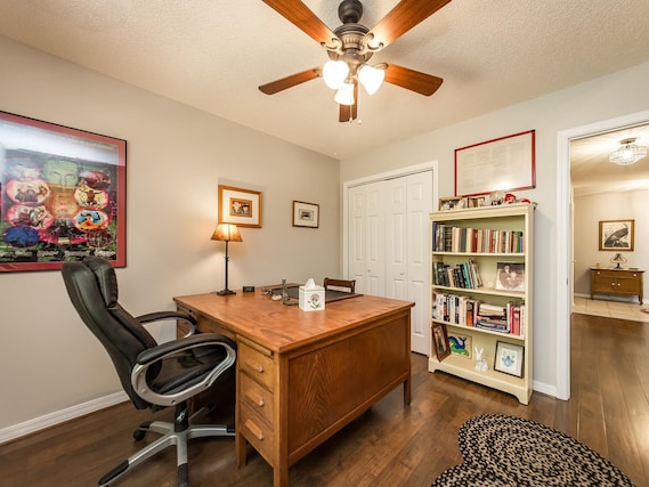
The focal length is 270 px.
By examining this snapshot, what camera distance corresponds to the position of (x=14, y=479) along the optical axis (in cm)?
143

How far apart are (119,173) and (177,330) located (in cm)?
128

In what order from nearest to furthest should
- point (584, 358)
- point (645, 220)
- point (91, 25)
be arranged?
point (91, 25)
point (584, 358)
point (645, 220)

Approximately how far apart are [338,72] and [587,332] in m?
4.77

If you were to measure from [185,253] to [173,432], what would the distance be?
137 cm

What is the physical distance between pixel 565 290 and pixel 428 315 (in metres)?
1.21

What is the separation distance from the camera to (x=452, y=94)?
215 centimetres

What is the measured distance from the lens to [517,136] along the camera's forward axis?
2.27 m

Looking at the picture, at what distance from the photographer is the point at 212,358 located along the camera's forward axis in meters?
1.54

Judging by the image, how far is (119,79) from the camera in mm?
2109

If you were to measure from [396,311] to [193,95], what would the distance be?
236 cm

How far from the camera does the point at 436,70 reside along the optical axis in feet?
6.16

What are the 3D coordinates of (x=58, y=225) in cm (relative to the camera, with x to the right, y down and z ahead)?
(-177, -12, 188)

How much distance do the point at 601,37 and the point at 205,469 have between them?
130 inches

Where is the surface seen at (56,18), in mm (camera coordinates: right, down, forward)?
(-1484, -1252, 1567)

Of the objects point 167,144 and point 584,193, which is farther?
point 584,193

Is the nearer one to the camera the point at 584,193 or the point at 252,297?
the point at 252,297

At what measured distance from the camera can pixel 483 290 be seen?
224 cm

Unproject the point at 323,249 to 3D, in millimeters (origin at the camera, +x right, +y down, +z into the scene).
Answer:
(1, 75, 3602)

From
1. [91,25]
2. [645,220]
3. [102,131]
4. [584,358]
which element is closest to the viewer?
[91,25]

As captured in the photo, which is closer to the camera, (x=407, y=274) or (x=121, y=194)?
(x=121, y=194)

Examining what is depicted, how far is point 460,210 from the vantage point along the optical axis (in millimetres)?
2328

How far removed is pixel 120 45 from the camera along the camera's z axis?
1.74 m
